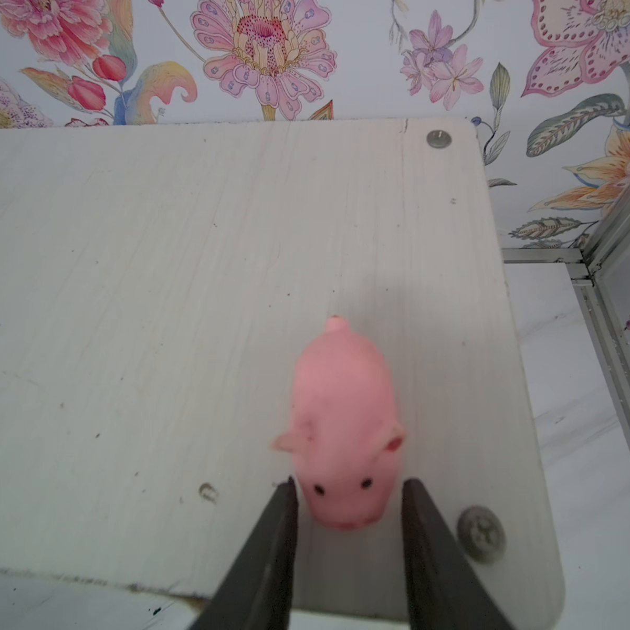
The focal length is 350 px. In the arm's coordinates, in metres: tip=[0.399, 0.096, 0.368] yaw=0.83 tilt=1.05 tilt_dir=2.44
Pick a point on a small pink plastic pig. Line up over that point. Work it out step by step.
Small pink plastic pig: pixel (344, 438)
Spot straight below the gripper: (342, 498)
Error right in the image ≈ 0.002 m
Error up in the image ≈ 0.008 m
Image right, in the arm's axes = (cos(yaw), sin(yaw)) = (cos(0.83), sin(0.83)) = (0.675, 0.738)
Image up, in the arm's axes = (-sin(yaw), cos(yaw)) = (-0.738, 0.675)
Move = error right · image right + error up · image up = 0.002 · (0.675, 0.738) + 0.008 · (-0.738, 0.675) = (-0.005, 0.007) m
New position = tip + move = (0.399, 0.096) + (-0.005, 0.007) = (0.394, 0.103) m
Distance to move = √((-0.005)² + 0.007²) = 0.009 m
Lined up before moving (within 0.02 m)? 0.009 < 0.02, so yes
